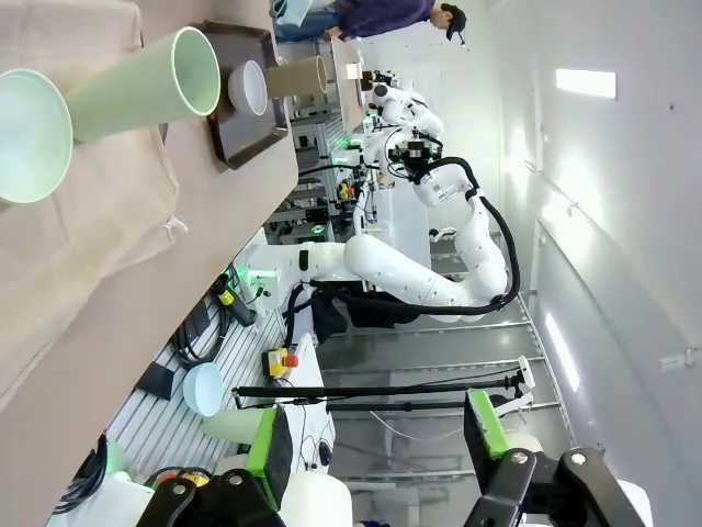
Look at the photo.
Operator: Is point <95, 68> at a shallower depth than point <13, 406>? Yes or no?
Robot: no
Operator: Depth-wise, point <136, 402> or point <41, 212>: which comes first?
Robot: point <41, 212>
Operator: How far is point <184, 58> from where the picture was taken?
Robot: roughly 36.5 cm
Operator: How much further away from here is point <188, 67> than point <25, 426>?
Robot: roughly 8.4 cm
